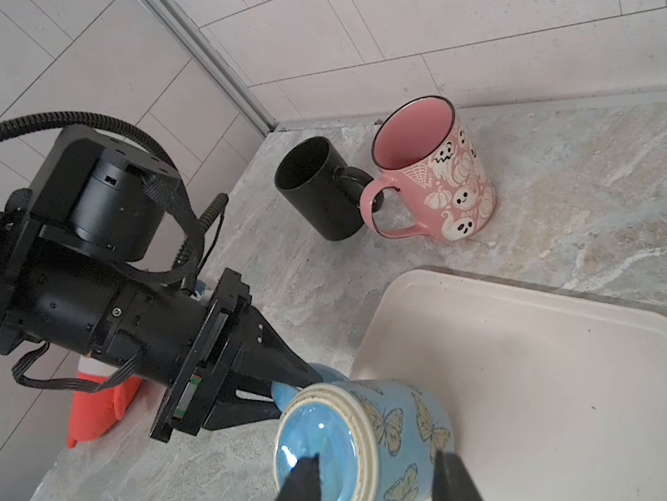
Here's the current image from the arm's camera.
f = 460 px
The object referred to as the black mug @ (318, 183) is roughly five inches long.
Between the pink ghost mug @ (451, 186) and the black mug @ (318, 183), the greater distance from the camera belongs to the black mug.
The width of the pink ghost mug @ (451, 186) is five inches.
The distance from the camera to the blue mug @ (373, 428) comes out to eleven inches.
